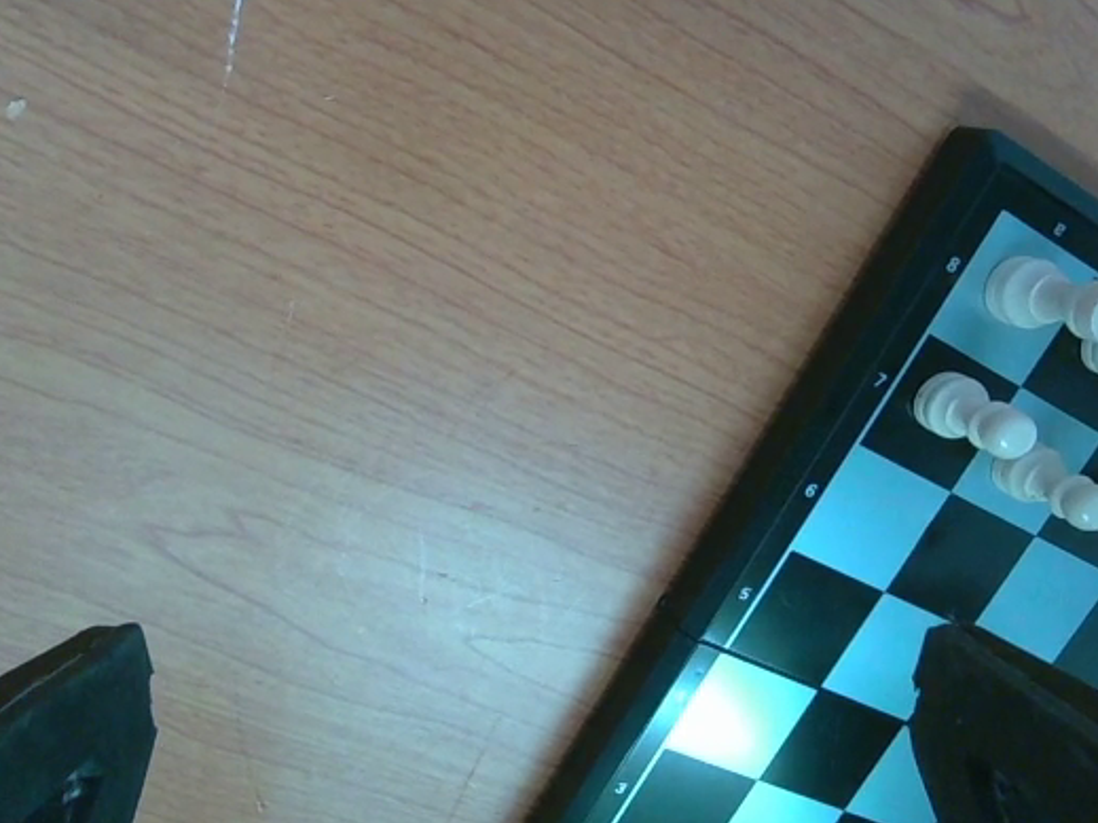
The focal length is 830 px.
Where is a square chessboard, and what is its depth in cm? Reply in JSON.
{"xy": [743, 750], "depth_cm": 22.6}
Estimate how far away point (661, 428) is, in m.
0.212
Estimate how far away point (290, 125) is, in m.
0.177
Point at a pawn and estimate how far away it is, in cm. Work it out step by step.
Location: (950, 407)
Edges: (921, 390), (1033, 445)
Size in the image = sqrt((1033 - 921)^2 + (445 - 390)^2) = 125 px
Real size: about 2.8 cm
Depth = focal length * real size / size in the image = 830 * 2.8 / 125 = 18.6 cm
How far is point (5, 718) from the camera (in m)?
0.070
